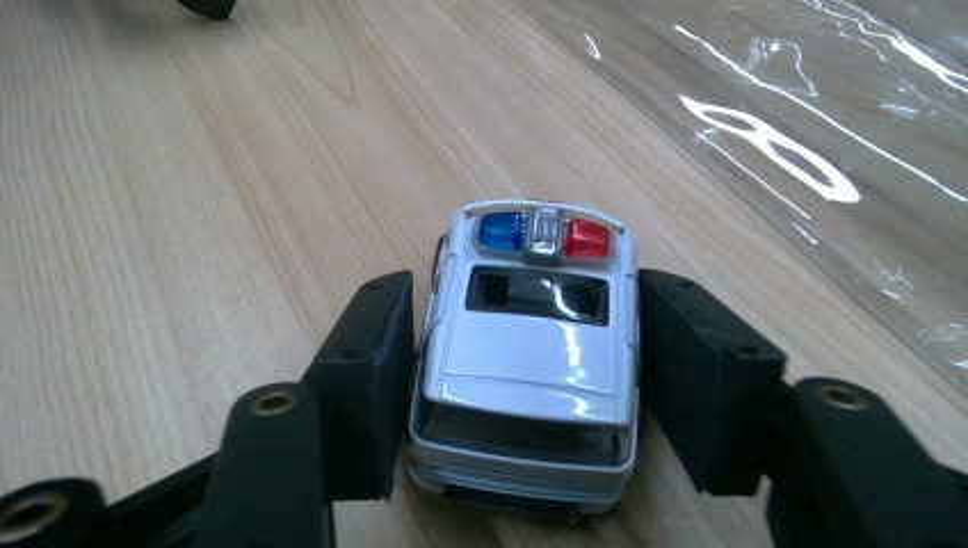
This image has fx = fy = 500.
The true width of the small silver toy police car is 3 cm.
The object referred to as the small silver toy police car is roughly 5 cm long.
